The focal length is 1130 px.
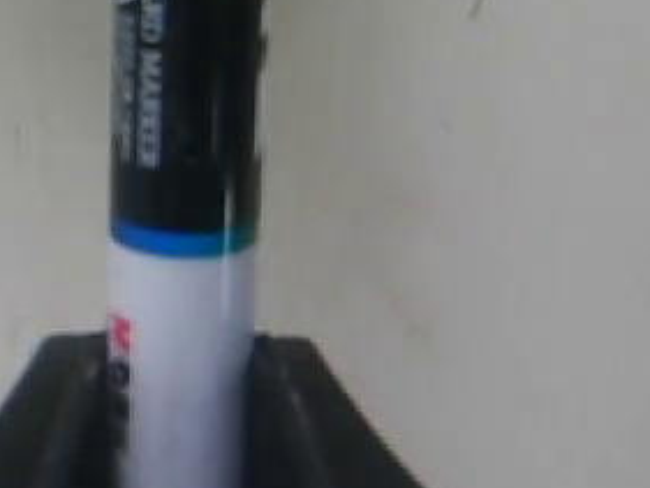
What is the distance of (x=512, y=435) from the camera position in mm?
176

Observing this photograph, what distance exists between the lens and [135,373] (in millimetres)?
105

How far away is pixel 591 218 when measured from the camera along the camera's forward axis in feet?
0.539

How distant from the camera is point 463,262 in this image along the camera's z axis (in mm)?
168

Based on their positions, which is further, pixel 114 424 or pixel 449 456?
pixel 449 456

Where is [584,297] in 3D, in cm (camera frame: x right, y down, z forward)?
(3.6, 0.7, 16.8)

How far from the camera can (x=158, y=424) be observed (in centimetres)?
10.5

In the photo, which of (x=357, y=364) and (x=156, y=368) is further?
(x=357, y=364)

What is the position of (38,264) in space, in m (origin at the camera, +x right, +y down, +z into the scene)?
(-0.045, 0.004, 0.177)

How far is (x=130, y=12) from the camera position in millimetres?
96

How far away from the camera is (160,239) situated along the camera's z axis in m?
0.100

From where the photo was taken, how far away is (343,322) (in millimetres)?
174

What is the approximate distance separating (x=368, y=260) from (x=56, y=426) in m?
0.082

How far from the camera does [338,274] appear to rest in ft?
0.562

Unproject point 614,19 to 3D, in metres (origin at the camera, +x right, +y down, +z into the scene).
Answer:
(0.038, -0.030, 0.155)

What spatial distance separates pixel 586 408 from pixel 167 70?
10.0 centimetres

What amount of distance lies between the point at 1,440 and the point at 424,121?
0.087 m

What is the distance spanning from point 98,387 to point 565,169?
0.083 metres

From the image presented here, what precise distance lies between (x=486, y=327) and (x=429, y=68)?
0.039 metres

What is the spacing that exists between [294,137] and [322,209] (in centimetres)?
1.1
